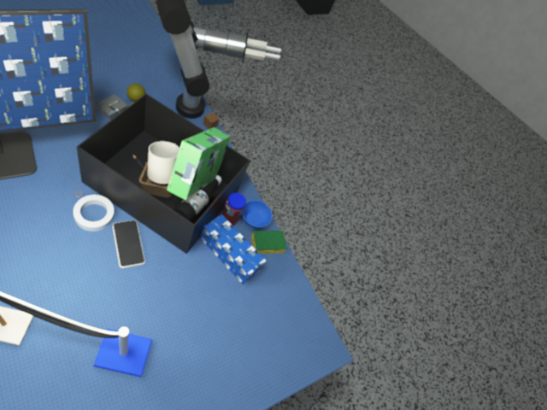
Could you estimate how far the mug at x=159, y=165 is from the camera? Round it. 1.1 m.
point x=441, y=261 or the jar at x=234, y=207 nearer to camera The jar at x=234, y=207.
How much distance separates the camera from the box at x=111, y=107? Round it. 1.4 m.
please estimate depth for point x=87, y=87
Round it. 1.1 m.
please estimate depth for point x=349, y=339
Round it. 2.0 m.
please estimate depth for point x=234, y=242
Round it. 1.2 m.
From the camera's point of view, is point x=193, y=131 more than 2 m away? No.
